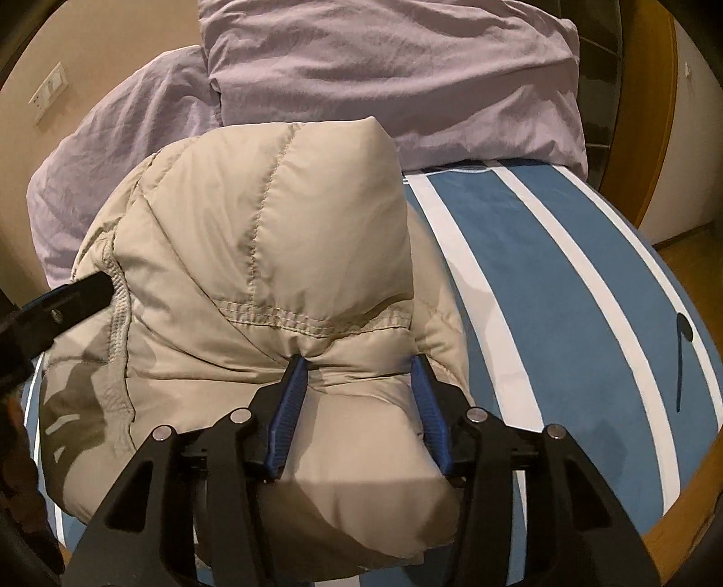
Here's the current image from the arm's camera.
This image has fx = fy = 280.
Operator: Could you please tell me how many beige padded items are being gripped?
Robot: Just one.
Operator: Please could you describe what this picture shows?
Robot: A gripper is pinching a puffy beige garment over a bed with a blue and white striped cover and pale purple pillows at the far end.
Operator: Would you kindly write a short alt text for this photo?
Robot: A black gripper with blue finger pads holds a beige padded garment above a bed with blue and white striped bedding.
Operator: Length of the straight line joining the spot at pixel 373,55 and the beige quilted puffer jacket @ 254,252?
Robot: 31.0 cm
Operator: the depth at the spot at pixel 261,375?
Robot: 11.2 cm
